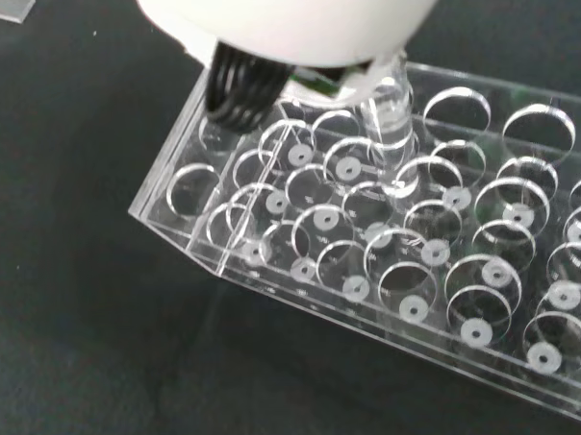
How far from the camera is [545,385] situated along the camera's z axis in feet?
0.681

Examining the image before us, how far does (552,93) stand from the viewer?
24.8cm

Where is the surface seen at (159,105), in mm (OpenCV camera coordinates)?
(-67, -57, 299)

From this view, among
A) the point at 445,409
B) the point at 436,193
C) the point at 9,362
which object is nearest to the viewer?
the point at 445,409

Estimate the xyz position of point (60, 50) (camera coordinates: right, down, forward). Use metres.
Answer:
(-0.129, -0.094, 0.332)

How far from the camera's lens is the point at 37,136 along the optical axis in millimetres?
313

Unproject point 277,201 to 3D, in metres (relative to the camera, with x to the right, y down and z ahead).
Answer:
(-0.006, -0.007, 0.260)

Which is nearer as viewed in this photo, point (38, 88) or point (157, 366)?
point (157, 366)

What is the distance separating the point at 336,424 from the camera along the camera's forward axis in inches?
8.69

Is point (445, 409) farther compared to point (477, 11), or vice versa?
point (477, 11)

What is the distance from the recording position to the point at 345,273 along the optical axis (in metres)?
0.240

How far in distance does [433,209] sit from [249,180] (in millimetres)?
79

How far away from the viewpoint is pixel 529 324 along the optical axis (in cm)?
21.6

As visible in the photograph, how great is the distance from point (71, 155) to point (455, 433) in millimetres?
222

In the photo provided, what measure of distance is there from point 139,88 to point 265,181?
0.094 meters

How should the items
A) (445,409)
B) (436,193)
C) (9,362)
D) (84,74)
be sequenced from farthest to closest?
1. (84,74)
2. (9,362)
3. (436,193)
4. (445,409)

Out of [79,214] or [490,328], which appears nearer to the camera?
[490,328]

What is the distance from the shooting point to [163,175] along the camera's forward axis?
19.9 centimetres

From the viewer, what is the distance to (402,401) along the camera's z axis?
218 millimetres

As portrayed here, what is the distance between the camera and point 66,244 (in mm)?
282

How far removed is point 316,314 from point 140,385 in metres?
0.080

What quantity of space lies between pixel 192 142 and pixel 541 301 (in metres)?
0.139

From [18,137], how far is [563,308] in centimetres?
27.4
